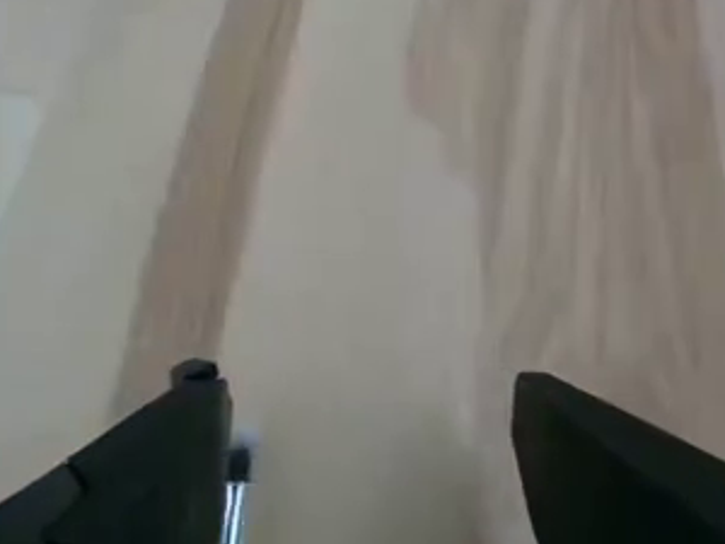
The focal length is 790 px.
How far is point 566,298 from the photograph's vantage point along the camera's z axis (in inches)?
5.52

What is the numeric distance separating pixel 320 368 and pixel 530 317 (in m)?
0.04

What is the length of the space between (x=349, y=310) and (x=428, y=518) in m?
0.04

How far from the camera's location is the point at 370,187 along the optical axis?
0.480 ft

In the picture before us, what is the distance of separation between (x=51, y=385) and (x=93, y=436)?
0.01 meters

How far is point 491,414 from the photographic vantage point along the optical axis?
0.13 meters

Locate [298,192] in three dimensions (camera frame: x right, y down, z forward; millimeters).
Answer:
(-12, -15, 145)

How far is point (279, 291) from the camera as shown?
0.445ft

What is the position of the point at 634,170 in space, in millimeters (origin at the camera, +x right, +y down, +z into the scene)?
(51, -19, 153)

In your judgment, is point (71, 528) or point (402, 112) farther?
point (402, 112)

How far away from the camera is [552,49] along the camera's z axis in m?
0.17

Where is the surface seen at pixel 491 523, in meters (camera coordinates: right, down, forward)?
(0.020, 0.038, 0.122)

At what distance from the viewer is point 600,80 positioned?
16.2 cm

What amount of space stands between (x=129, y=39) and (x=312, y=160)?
0.05 meters

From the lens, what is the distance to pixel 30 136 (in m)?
0.14

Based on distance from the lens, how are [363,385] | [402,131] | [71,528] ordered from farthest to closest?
[402,131] > [363,385] > [71,528]

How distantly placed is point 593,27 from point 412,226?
63mm

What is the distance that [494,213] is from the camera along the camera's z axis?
0.480 ft

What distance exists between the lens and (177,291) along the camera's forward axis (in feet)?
0.44

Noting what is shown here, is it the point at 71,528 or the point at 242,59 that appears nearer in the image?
the point at 71,528

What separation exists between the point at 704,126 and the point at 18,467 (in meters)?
0.14

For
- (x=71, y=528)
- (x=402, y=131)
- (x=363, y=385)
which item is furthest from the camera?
(x=402, y=131)

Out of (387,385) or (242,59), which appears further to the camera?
(242,59)
